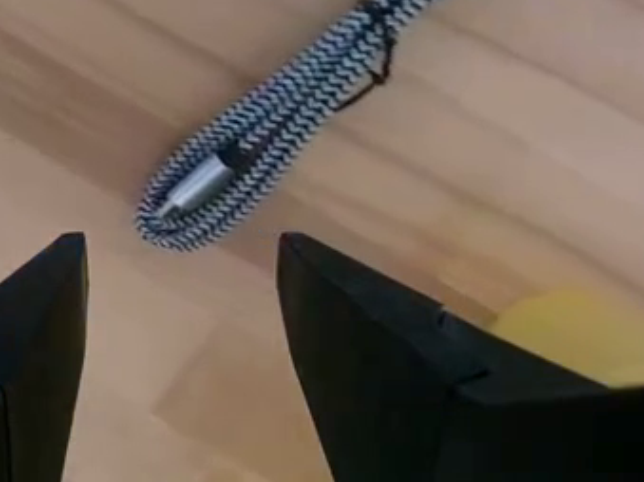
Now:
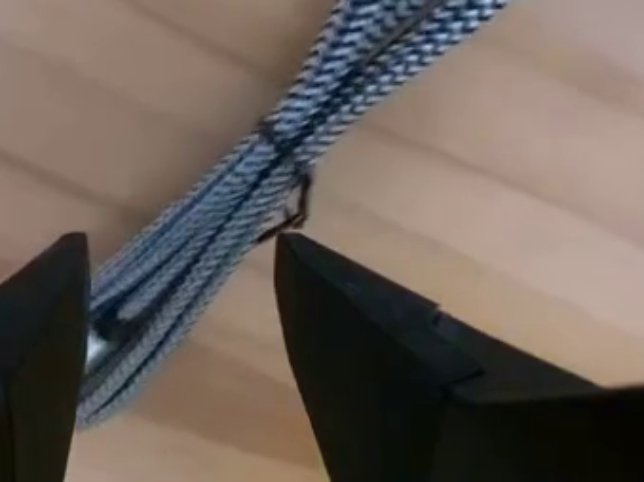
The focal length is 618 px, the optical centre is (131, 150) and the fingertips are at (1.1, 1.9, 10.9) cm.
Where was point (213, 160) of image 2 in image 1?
[314, 38]
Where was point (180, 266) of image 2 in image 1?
[271, 128]
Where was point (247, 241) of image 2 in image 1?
[330, 108]
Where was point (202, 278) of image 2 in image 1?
[286, 141]
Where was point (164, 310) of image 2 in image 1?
[259, 161]
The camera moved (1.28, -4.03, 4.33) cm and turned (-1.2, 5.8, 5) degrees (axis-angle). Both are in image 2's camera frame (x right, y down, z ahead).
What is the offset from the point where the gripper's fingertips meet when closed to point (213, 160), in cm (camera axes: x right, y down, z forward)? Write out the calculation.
Match in image 1: (314, 38)
Lens distortion: small
Corrected for the turn = (314, 38) rotated by (1.2, -5.8, -5) degrees = (238, 15)
Disparity in y = 15 - 160 = -145 px
Pixels from centre = 15 - 150 = -135 px
Depth = (focal length * move down - pixels from centre * move ahead) / disparity = (618 * (-4.03) - (-135) * 4.33) / (-145) = (-2490.54 - (-584.55)) / (-145) = -1905.99 / (-145) = 13.1 cm
Right of the camera = (x - centre x) * depth / focal length = (213 - 131) * 13.1 / 618 = 1.7 cm
Down from the camera = (y - centre y) * depth / focal length = (160 - 150) * 13.1 / 618 = 0.2 cm
Offset = (right, down, depth) - fingertips = (1.7, 0.2, 13.1) - (1.1, 1.9, 10.9) = (0.6, -1.7, 2.2) cm
Is that point where the fingertips would close? no
